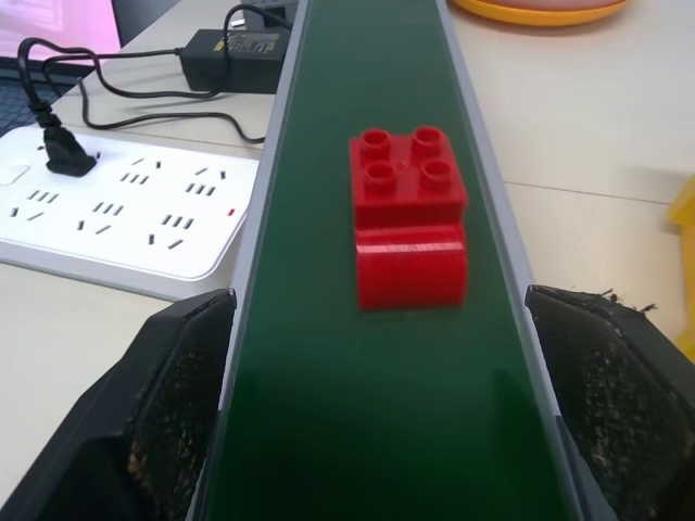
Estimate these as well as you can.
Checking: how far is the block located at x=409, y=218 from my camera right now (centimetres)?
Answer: 11.9 centimetres
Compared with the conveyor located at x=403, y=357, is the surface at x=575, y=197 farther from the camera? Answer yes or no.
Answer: yes
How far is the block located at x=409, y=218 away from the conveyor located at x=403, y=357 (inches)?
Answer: 1.5 inches
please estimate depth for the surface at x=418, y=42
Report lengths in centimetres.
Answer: 24.0 centimetres
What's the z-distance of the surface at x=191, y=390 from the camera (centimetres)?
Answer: 7.2 centimetres
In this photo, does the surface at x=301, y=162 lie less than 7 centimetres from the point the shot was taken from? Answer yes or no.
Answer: no
